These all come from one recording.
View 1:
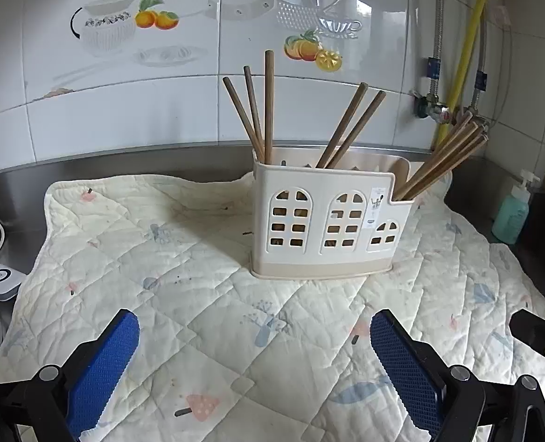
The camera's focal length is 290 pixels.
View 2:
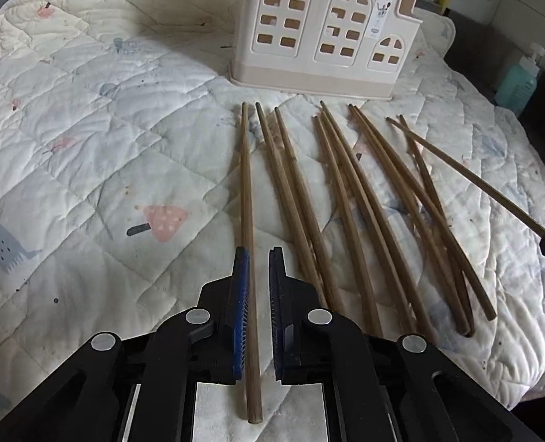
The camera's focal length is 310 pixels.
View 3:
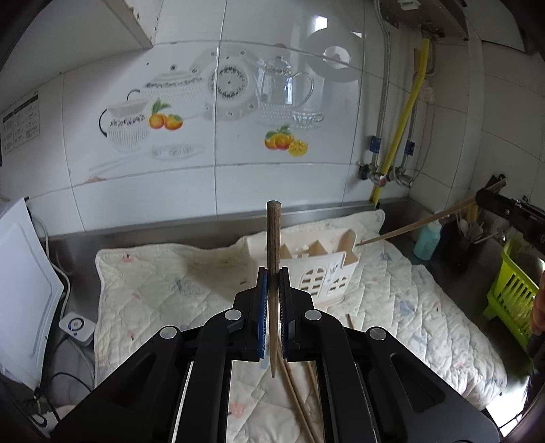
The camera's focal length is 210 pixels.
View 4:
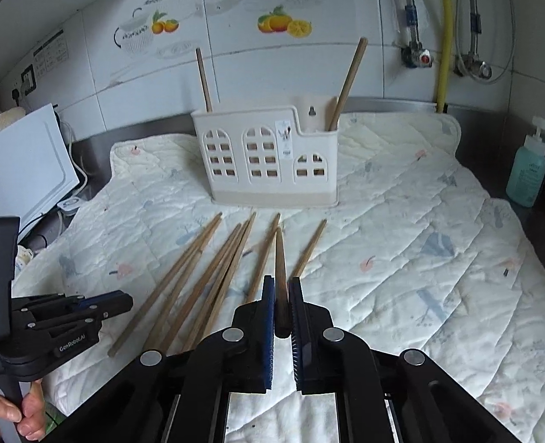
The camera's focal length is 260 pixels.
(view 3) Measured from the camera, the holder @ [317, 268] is 31.2 cm away.
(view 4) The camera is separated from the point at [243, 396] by 16.9 cm.
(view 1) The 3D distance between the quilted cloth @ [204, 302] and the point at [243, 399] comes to 12.1 cm.
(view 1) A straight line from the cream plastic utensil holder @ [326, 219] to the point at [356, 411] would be 19.7 cm long.
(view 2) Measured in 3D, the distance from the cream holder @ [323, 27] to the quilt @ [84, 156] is 23.4 cm.
